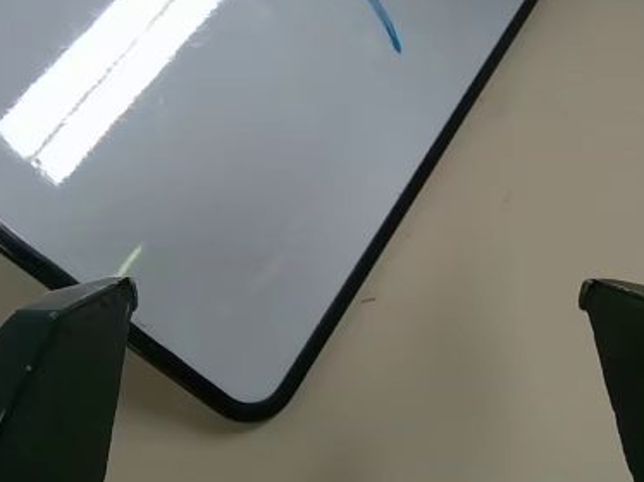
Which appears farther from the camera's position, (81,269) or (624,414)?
(81,269)

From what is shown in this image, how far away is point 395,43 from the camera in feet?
0.672

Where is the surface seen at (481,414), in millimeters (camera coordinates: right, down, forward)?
(40, 44, 173)

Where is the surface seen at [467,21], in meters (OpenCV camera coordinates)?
(0.047, -0.071, 0.219)

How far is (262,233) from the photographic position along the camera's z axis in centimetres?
17.5

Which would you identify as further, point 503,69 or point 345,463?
point 503,69

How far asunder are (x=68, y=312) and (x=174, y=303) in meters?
0.085

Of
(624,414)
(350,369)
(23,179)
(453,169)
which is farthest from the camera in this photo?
(453,169)

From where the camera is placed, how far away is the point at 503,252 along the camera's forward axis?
19.4 cm

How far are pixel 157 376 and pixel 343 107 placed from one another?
0.294 feet

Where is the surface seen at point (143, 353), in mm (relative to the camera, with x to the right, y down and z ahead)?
(-42, 26, 158)

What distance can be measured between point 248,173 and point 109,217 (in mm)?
38

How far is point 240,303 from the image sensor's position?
0.169 metres

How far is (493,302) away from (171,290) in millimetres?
87

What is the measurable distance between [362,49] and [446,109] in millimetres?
32

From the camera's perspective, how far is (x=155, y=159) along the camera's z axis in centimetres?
16.6

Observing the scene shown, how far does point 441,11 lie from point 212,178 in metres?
0.097

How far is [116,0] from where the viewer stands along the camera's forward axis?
0.554 feet

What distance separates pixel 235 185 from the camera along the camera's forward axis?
17.4 cm

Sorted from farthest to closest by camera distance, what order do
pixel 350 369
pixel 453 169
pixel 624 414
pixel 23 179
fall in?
pixel 453 169
pixel 350 369
pixel 23 179
pixel 624 414

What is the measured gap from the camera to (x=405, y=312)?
0.607 feet

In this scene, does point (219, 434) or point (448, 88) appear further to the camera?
point (448, 88)

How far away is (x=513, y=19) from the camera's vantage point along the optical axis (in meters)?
0.227
